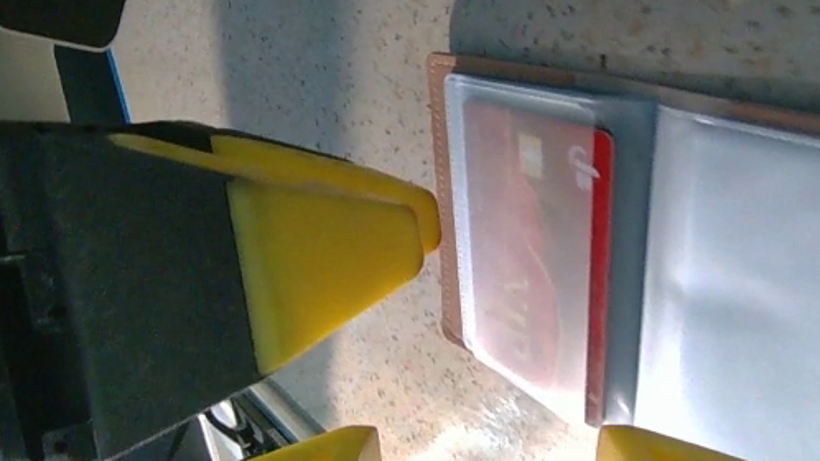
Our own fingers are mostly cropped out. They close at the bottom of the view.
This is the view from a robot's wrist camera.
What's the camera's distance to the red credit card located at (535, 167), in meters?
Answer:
0.168 m
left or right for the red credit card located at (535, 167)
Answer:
right
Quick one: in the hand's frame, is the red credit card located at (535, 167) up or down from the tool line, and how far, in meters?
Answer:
up 0.010 m
